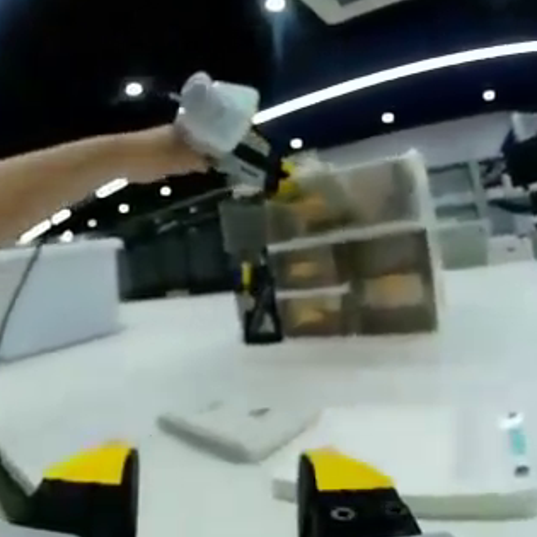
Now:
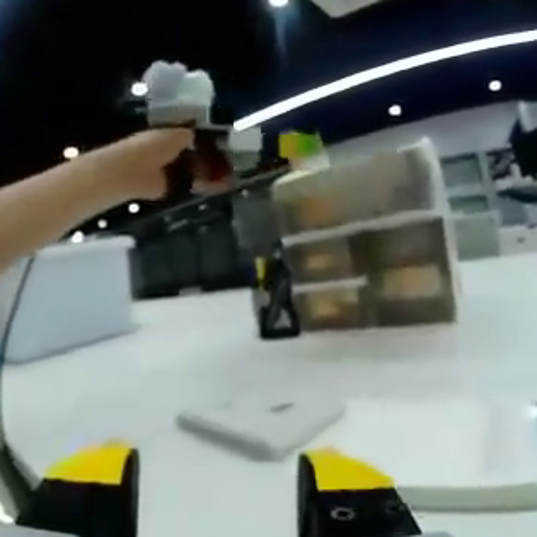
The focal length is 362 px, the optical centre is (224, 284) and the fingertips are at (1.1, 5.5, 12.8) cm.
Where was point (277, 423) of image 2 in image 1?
[255, 427]
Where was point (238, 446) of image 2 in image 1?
[217, 450]
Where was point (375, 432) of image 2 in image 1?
[350, 438]
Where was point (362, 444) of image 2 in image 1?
[354, 446]
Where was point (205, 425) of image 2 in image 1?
[186, 427]
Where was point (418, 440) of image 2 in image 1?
[392, 447]
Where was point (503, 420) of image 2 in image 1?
[478, 429]
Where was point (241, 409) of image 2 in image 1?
[222, 413]
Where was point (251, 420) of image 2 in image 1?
[231, 423]
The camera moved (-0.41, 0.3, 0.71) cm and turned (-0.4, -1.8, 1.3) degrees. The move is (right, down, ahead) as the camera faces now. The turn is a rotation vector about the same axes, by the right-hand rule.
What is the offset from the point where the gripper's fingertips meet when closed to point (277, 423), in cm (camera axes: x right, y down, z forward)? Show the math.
Same point in image 1: (255, 427)
Lens distortion: small
Corrected for the turn = (255, 427) rotated by (0.4, 1.8, -1.3) degrees = (270, 424)
Shift in x = 270 − 277 = -7 px, too small to triangulate
Estimated depth ≈ 23.7 cm
Right of the camera ≈ 3.7 cm
Down from the camera ≈ 9.7 cm
Offset = (right, down, depth) − fingertips = (3.7, 9.7, 23.7) − (1.1, 5.5, 12.8) = (2.6, 4.2, 10.9) cm
If I closed now, would that point be between the fingertips? no
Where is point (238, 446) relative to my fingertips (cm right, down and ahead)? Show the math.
Same point in image 1: (217, 450)
Lens distortion: too large to triangulate
Estimated depth ≈ 23.0 cm
Right of the camera ≈ 1.0 cm
Down from the camera ≈ 11.1 cm
Offset = (right, down, depth) − fingertips = (1.0, 11.1, 23.0) − (1.1, 5.5, 12.8) = (-0.1, 5.6, 10.2) cm
If I closed now, would that point be between the fingertips? no
